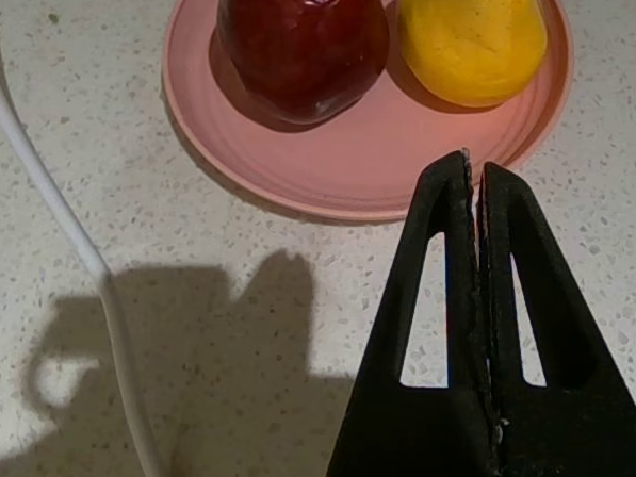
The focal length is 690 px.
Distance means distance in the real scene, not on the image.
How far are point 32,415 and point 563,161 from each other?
0.255 metres

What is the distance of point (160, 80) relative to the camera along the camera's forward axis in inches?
14.07

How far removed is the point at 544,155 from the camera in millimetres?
327

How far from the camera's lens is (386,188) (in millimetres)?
319

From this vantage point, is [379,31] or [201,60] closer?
[379,31]

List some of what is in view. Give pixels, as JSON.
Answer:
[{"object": "white cable", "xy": [36, 169]}]

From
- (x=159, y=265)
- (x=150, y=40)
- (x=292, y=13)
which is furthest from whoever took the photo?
(x=150, y=40)

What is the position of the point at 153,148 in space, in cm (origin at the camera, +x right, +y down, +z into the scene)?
(-7.6, -4.3, 33.9)

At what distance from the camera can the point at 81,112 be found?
13.80 inches

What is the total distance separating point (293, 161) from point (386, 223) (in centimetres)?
5.3

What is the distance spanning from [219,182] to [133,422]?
0.364 feet

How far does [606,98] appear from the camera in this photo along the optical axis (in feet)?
1.118

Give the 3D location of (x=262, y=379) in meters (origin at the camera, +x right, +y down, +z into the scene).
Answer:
(-0.021, 0.057, 0.288)

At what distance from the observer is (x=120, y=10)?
1.242 feet

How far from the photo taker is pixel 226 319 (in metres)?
0.300

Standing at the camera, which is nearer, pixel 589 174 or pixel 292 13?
pixel 292 13

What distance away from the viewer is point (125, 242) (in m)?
0.318

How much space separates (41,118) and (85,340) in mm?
118
